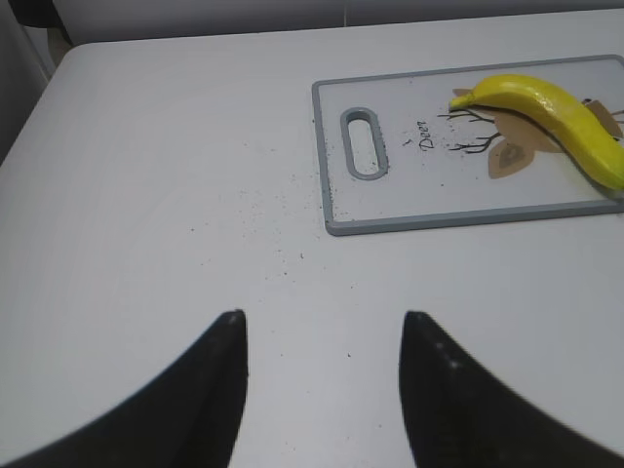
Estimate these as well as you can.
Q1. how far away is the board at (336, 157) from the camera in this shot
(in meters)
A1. The camera is 0.477 m from the board at (336, 157).

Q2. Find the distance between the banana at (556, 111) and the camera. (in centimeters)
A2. Somewhere near 45.9 cm.

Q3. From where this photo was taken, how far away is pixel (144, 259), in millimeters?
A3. 417 mm, roughly.

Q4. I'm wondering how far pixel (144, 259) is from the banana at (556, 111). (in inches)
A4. roughly 15.9 in

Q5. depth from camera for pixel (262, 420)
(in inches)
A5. I'd say 12.8 in.

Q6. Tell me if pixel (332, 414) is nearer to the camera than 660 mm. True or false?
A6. True

